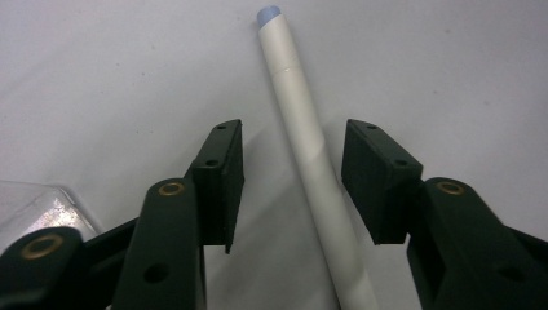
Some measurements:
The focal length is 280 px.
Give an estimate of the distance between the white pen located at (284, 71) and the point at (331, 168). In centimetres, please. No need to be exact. 4
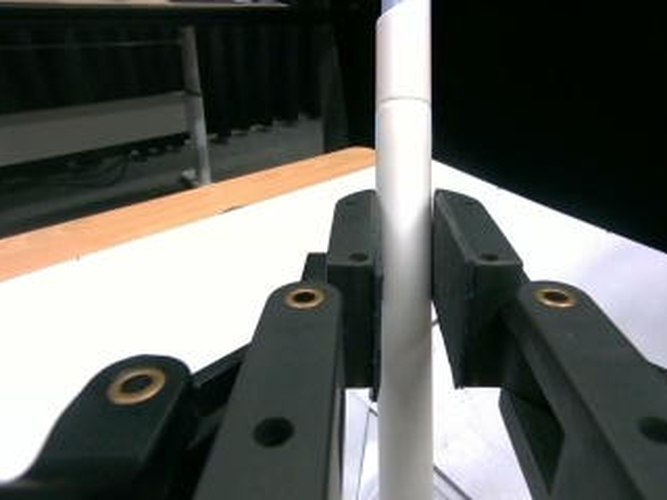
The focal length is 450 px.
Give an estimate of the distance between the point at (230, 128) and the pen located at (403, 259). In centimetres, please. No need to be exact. 247
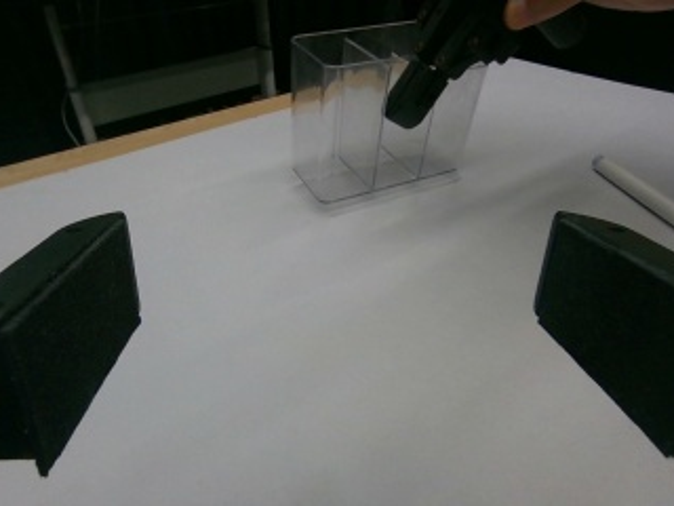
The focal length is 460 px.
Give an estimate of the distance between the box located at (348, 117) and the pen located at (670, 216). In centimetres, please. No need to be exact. 23
